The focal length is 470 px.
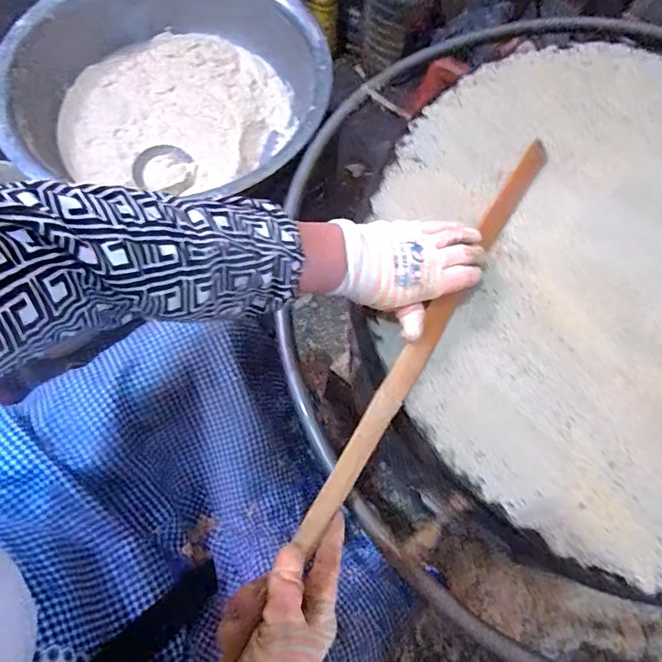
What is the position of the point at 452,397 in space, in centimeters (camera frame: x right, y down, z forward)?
(11.7, 6.4, 45.7)

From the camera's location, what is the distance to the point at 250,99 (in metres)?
0.900

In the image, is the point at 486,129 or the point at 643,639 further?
the point at 643,639

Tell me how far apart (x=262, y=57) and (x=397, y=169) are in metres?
0.551

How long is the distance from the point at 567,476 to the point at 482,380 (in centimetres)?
11.2

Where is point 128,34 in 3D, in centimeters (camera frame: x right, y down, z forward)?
(-38.7, -56.6, 90.6)

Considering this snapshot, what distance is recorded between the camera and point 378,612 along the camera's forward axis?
510 millimetres

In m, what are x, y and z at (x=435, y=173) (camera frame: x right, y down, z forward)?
(0.120, -0.180, 0.543)

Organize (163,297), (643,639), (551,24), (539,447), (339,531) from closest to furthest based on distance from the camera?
(163,297) → (339,531) → (539,447) → (551,24) → (643,639)

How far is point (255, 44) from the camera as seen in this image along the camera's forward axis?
0.909 metres

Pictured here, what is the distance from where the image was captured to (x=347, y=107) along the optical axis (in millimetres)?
601

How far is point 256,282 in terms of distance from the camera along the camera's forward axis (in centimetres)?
35.7

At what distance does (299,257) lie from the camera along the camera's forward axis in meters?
0.374

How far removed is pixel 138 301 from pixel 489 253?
35.7 cm

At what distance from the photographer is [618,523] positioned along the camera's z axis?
1.380 ft

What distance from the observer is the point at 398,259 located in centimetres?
42.9

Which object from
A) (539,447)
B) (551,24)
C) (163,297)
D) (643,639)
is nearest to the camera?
(163,297)

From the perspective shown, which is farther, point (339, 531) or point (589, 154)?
point (589, 154)

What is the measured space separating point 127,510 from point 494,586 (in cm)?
71.3

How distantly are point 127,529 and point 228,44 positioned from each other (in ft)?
2.844

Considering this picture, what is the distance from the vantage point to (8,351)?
0.234 m

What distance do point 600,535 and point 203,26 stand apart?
1.025 metres

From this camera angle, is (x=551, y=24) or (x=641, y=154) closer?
(x=641, y=154)
